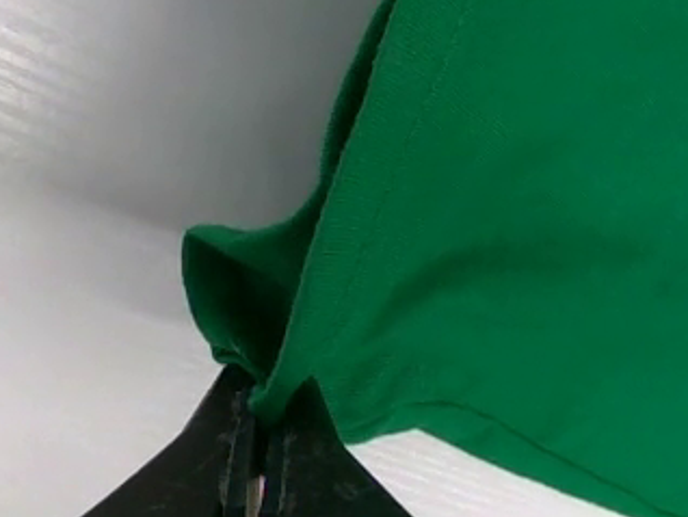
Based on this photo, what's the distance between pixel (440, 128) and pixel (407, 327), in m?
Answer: Around 0.05 m.
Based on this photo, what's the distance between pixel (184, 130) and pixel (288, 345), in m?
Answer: Around 0.05 m.
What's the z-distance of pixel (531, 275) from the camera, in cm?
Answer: Around 19 cm.
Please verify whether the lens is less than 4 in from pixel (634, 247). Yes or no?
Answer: No.
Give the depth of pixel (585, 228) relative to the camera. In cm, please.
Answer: Around 18 cm.
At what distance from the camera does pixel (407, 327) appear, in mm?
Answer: Around 187 mm.
